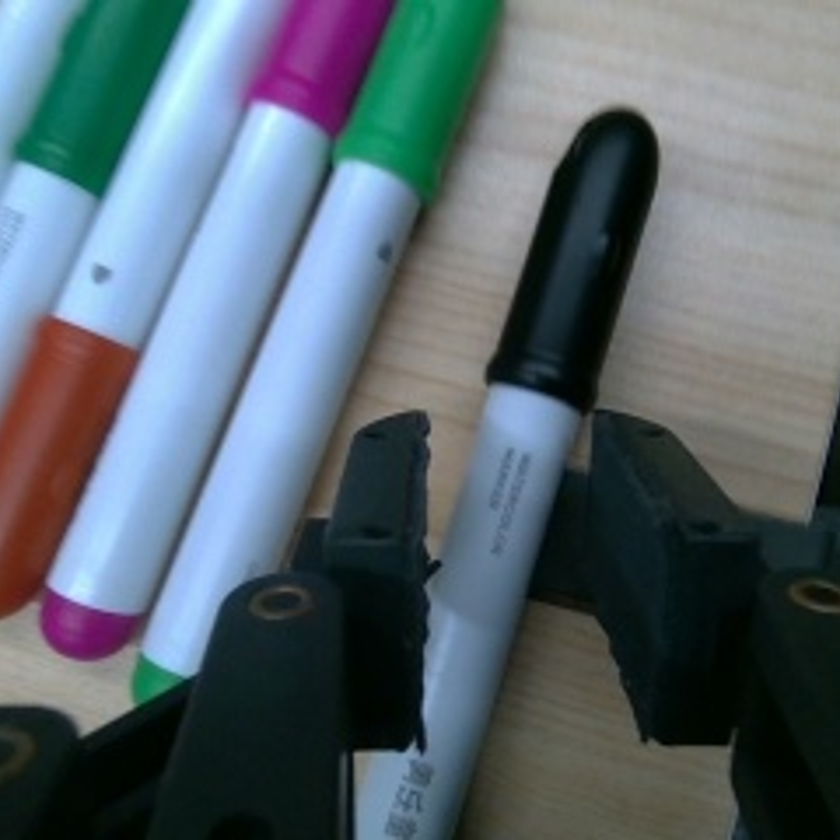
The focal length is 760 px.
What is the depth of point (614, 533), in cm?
8.5
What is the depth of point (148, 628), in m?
0.116
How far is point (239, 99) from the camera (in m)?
0.124
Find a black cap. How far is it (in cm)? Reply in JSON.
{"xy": [596, 204], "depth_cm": 11.3}
